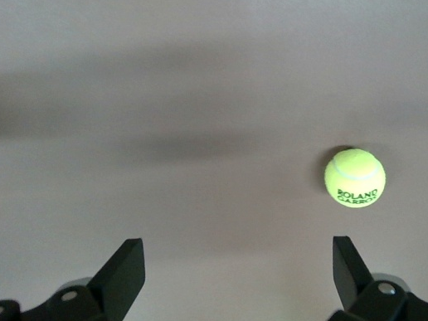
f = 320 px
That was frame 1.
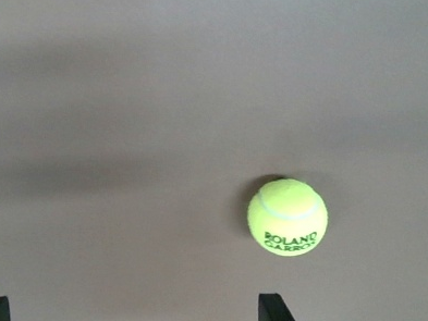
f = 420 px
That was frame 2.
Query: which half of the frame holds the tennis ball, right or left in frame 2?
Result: right
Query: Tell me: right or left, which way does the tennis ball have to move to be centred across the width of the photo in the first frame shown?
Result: left
